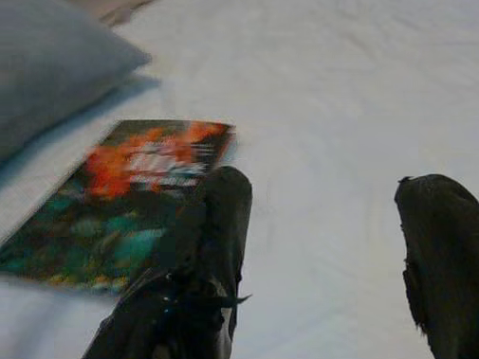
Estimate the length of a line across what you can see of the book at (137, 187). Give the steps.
Actual span ~ 19.9 cm
Edge pixels: (46, 284), (200, 121)
Apparent span = sqrt((200 - 46)**2 + (284 - 121)**2) = 224 px
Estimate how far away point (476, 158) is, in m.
0.390
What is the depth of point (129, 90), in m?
0.509
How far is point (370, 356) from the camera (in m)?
0.252
